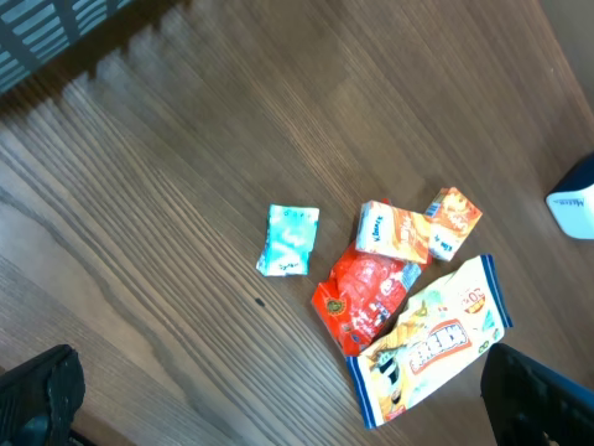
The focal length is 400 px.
From the wrist camera's view, on which side of the gripper, right or left, could another object sit while sharing the red pouch at (358, 297)'s side?
Answer:
right
If the gripper closed right now aiming at the red pouch at (358, 297), on which side of the red pouch at (358, 297), from the camera's view, would the gripper close, left or right?
Answer:
left
